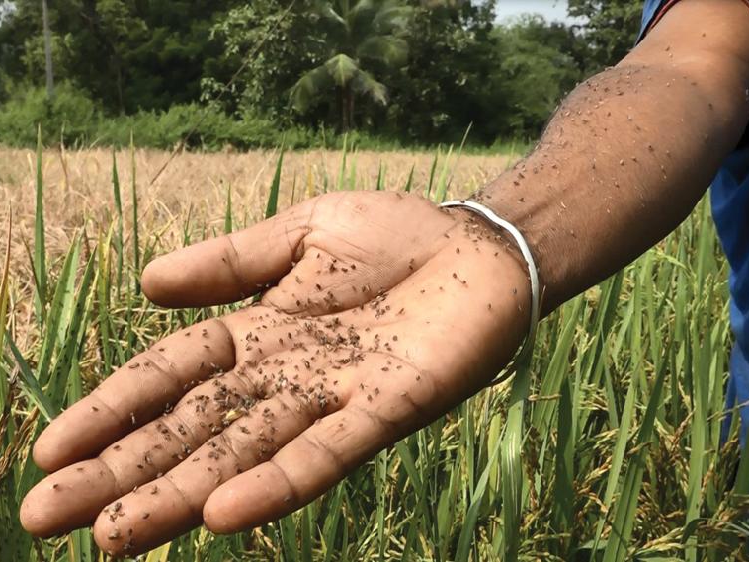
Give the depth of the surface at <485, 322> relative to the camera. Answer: 19.4 inches.
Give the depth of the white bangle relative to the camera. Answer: 20.1 inches.
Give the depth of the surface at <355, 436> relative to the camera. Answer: 18.4 inches.
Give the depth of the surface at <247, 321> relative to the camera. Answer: 21.4 inches.
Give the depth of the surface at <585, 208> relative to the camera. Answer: 20.7 inches.
